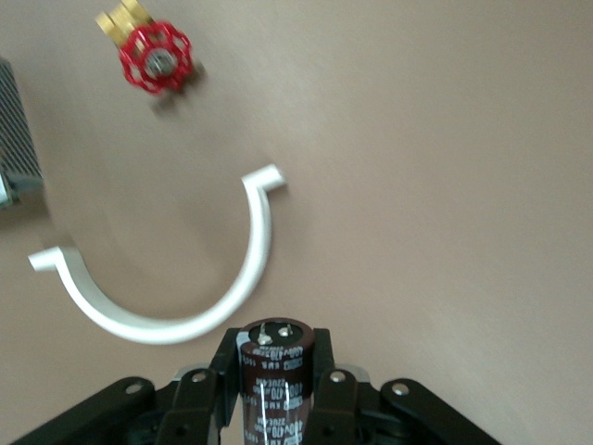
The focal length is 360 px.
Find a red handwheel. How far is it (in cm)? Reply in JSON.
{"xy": [155, 56], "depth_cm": 24.2}
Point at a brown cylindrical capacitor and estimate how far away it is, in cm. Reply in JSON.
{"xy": [274, 347], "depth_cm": 12.9}
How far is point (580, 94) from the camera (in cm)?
25.1
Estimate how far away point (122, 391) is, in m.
0.108
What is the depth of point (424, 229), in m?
0.261
